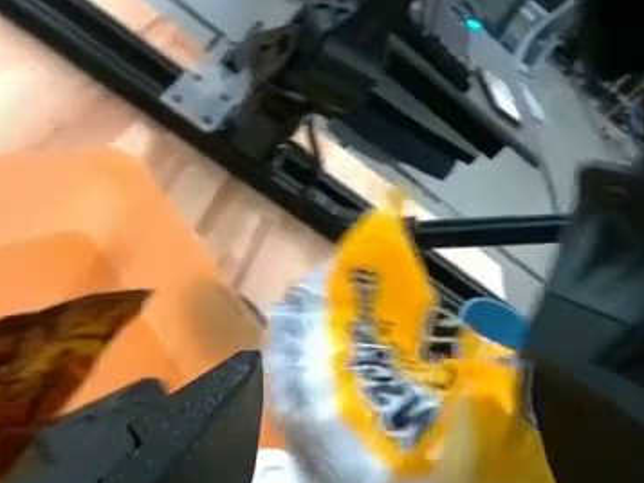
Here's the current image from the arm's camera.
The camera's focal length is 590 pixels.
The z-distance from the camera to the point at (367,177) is twenty-six inches.
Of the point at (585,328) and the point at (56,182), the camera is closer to the point at (585,328).
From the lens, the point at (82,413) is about nine inches away.
